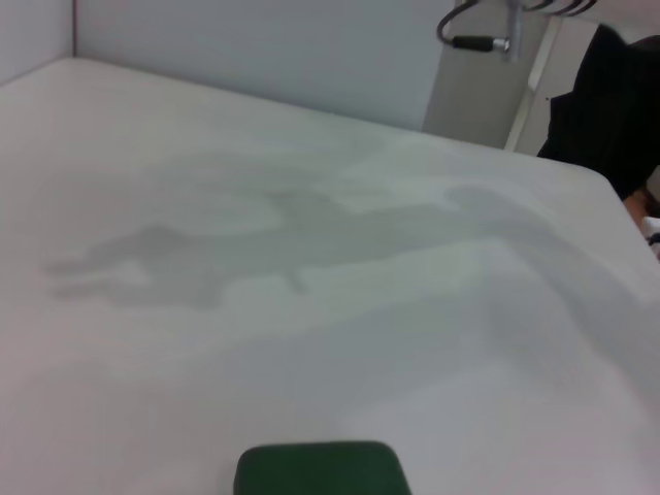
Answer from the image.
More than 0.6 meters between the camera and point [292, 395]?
no
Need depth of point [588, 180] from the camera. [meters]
Close to 0.653 meters.
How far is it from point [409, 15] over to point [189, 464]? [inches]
They're about 20.5 inches apart.
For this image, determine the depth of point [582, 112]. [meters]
The depth is 0.905 meters.
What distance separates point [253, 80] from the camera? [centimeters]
The camera is 70.0 centimeters from point [253, 80].
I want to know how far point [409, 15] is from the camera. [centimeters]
Somewhere near 64.4 centimeters.
